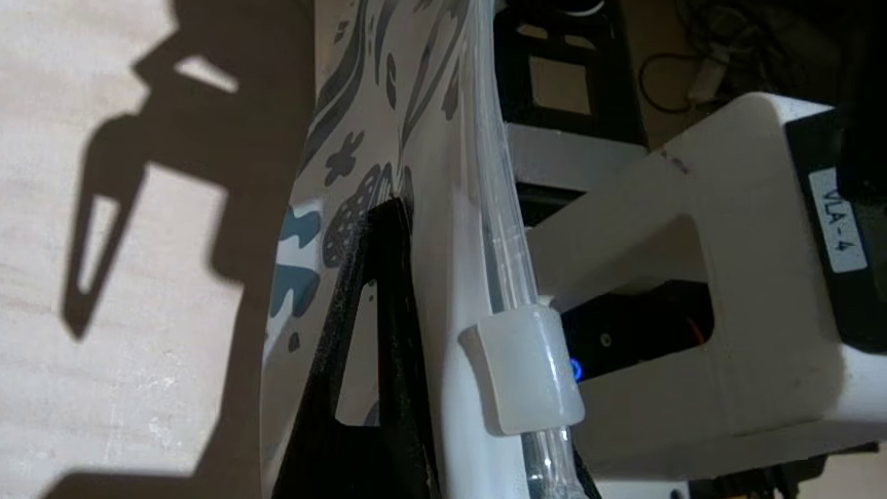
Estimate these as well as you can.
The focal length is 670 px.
Tell me the distance between the camera and the white slider. Measure in inches. A rough figure will do.
Answer:
3 inches
